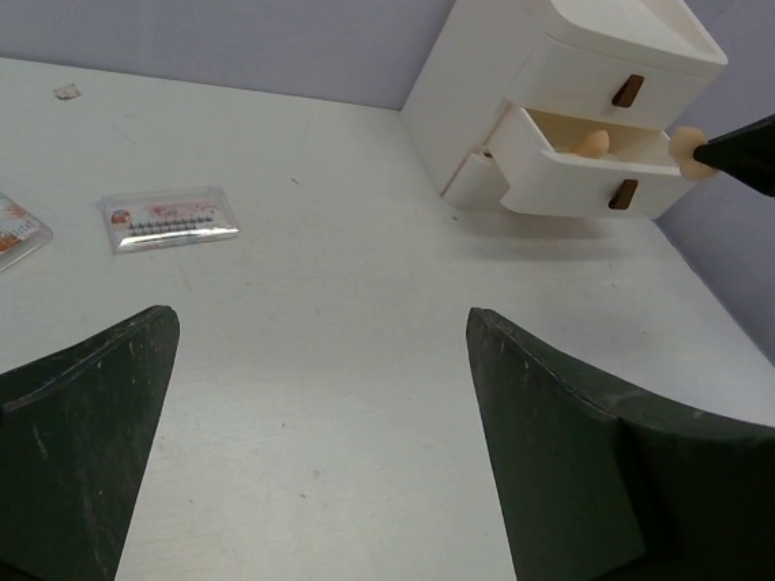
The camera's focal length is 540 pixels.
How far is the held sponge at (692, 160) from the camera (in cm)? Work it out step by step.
Real size ≈ 5.6 cm
Edge pixels: (683, 127), (698, 182)
Apparent size = √((698 − 683)² + (182 − 127)²) = 57 px
Distance = focal length × real size ÷ apparent size = 540 × 5.6 ÷ 57 = 53.1 cm
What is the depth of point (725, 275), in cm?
80.0
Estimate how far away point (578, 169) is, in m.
0.55
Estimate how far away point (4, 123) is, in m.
0.53
